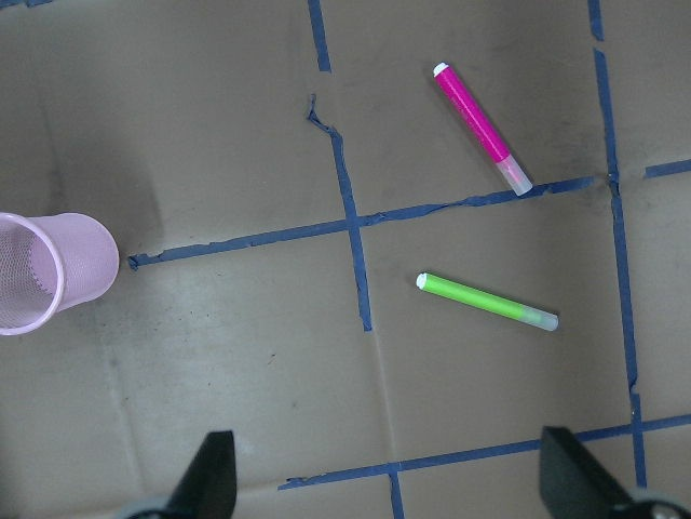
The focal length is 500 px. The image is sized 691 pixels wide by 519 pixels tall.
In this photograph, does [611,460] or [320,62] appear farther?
[611,460]

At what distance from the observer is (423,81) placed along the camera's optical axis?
438 millimetres

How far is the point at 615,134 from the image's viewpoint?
0.442 m

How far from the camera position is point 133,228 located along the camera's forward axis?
0.453 m

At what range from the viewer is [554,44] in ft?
1.421

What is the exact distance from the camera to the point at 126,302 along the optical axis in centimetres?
46.2

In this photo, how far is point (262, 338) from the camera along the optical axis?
46.7cm

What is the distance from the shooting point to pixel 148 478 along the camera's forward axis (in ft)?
1.590

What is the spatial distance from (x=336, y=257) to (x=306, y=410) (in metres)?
0.149

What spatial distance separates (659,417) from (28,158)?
2.076 feet

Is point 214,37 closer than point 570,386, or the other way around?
point 214,37

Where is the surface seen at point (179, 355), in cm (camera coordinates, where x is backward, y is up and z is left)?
(-46.9, -9.3, 16.1)

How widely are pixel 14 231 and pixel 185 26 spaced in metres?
0.224

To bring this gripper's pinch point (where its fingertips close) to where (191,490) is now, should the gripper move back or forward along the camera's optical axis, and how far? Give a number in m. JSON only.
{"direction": "back", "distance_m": 0.047}

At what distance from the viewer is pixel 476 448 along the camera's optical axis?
18.92 inches

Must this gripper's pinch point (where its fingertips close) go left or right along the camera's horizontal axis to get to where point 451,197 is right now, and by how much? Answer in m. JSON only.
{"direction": "right", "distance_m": 0.080}

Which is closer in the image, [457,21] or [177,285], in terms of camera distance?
[457,21]

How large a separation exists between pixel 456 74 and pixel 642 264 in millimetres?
243

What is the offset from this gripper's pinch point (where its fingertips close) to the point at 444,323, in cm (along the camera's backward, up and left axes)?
(-30.5, -0.3, -7.5)

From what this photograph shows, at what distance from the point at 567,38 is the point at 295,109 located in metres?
0.245

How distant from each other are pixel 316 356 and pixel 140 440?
19.0cm

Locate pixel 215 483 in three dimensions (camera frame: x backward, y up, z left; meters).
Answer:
(-0.123, -0.056, 0.034)

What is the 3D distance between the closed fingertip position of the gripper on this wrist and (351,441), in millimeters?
341

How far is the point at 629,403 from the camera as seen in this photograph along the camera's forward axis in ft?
1.556

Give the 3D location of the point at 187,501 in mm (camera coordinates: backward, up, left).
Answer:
(-109, -54, 36)
